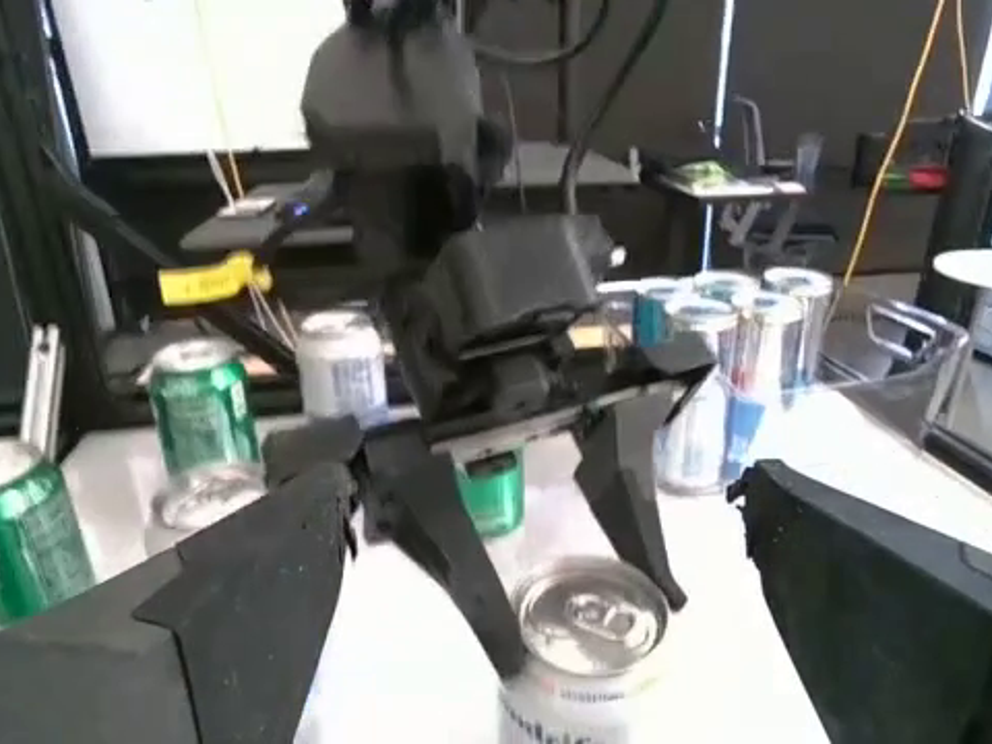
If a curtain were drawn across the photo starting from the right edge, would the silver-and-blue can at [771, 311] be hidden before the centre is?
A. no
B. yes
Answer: B.
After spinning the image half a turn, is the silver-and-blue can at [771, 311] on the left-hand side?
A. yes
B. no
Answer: A.
